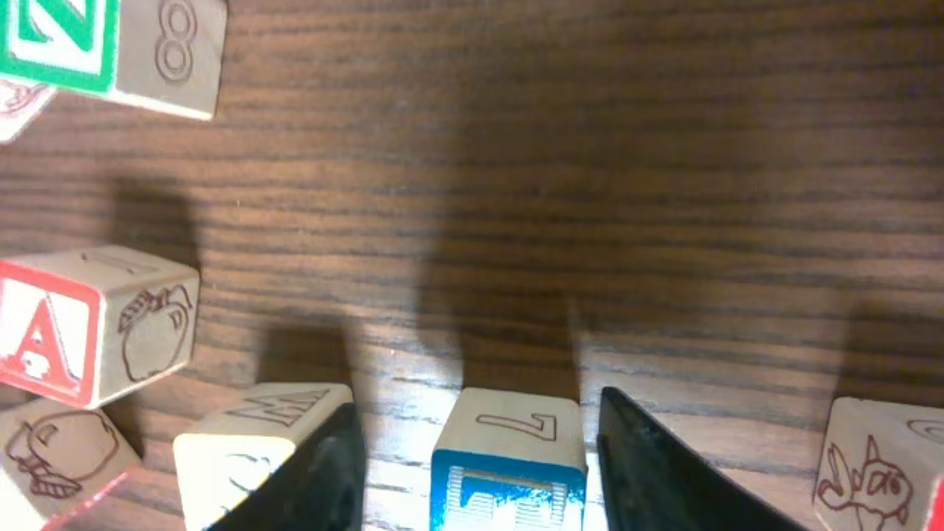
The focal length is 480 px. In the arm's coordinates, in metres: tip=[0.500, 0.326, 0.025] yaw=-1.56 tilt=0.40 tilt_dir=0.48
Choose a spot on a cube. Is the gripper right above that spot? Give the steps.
Cube: pixel (96, 303)
Where the gripper would land: (466, 438)
Error right in the picture ≈ -0.082 m
Error up in the picture ≈ 0.025 m
Picture right, in the arm's axes = (cos(yaw), sin(yaw)) = (cos(-1.56), sin(-1.56)) = (0.011, -1.000)
Picture up, in the arm's axes = (-sin(yaw), cos(yaw)) = (1.000, 0.011)
Move = error right * picture right + error up * picture up = -0.082 * (0.011, -1.000) + 0.025 * (1.000, 0.011) = (0.024, 0.082) m
Goal = tip + move = (0.500, 0.326) + (0.024, 0.082) = (0.524, 0.408) m
Distance to move = sqrt(0.024^2 + 0.082^2) = 0.085 m
Lined up (within 0.02 m)? 0.085 >= 0.02, so no
